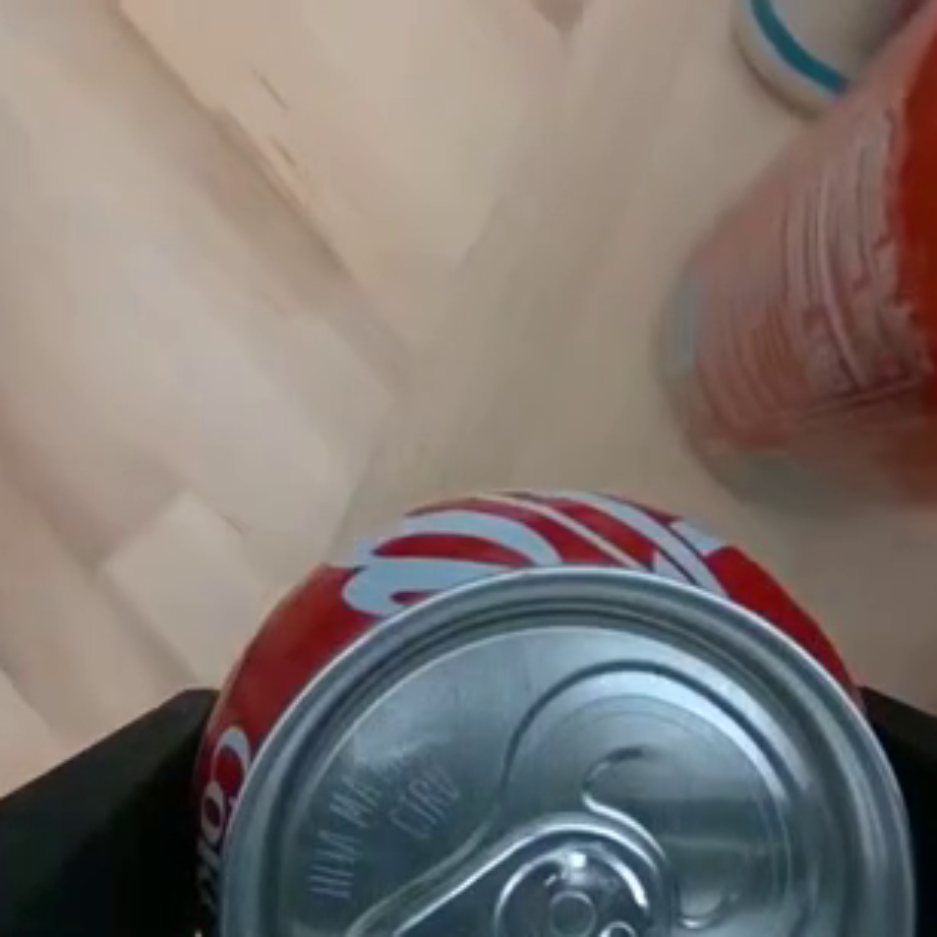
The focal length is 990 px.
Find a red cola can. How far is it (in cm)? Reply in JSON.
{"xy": [557, 856], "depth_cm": 7.4}
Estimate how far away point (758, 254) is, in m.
0.140
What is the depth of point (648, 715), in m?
0.075
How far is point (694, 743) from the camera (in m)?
0.075
